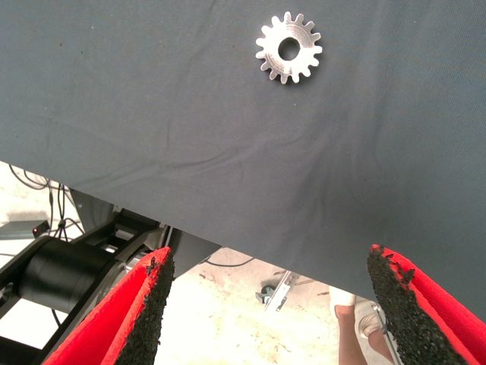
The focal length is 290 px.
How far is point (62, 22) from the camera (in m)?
0.251
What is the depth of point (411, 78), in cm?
24.7
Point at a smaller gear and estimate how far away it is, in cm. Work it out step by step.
Location: (285, 30)
Endpoints: (268, 69), (314, 23)
Size in pixels = sqrt((314 - 268)**2 + (69 - 23)**2) = 65 px
True size ~ 5.0 cm
Depth = focal length * true size / size in pixels = 290 * 5.0 / 65 = 22.3 cm
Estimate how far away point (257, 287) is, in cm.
149.2
